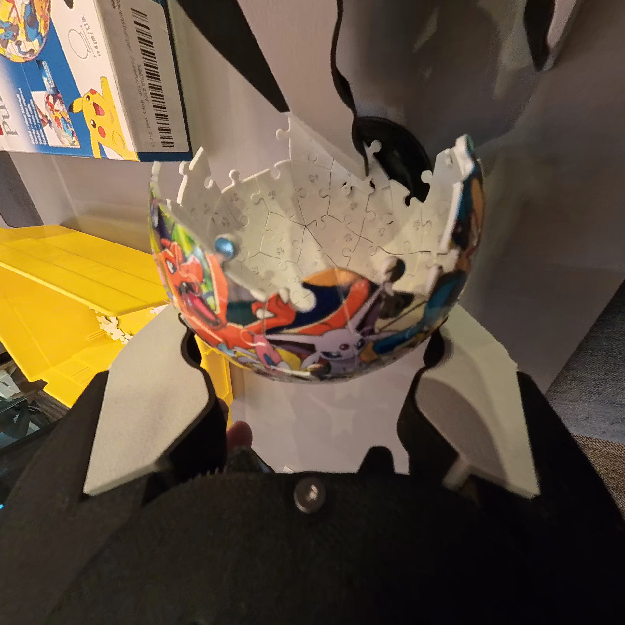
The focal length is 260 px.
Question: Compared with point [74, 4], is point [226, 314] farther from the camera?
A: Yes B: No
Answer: B

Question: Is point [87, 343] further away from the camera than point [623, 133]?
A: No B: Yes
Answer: B

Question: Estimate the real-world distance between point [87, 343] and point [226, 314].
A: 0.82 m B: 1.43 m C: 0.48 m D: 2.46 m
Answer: C

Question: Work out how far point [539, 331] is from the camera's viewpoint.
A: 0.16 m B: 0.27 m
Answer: A

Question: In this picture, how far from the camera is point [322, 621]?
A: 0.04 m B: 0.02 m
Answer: A

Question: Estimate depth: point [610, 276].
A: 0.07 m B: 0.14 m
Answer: B

